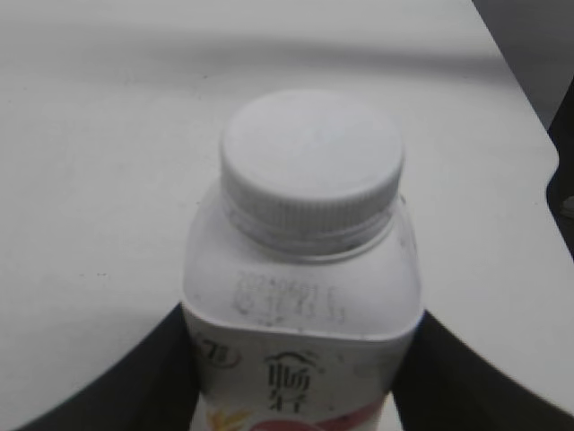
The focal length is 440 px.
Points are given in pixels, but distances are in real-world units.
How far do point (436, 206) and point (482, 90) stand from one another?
141 mm

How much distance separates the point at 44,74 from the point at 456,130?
29.4 centimetres

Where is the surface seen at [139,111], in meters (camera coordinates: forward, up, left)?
(0.296, 0.059, 0.098)

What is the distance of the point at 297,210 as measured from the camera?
80 millimetres

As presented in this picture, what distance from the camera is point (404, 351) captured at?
10.1 centimetres

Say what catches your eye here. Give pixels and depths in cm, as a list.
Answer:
- bottle (300, 324): 8.6 cm
- cap (311, 157): 8.4 cm

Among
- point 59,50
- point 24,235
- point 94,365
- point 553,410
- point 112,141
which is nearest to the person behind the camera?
point 553,410

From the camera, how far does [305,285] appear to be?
0.09 m

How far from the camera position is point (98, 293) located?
0.20 meters

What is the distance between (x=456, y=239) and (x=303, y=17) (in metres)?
0.28

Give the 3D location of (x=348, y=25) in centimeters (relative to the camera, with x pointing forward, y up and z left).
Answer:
(40.6, 16.0, -5.6)

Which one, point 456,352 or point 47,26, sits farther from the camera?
point 47,26

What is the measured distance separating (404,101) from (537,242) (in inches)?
5.44

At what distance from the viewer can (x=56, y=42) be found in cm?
36.0

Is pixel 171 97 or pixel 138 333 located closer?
pixel 138 333

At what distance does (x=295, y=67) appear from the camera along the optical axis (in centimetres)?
34.7

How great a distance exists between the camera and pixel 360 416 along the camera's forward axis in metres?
0.10

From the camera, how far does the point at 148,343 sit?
0.09 metres
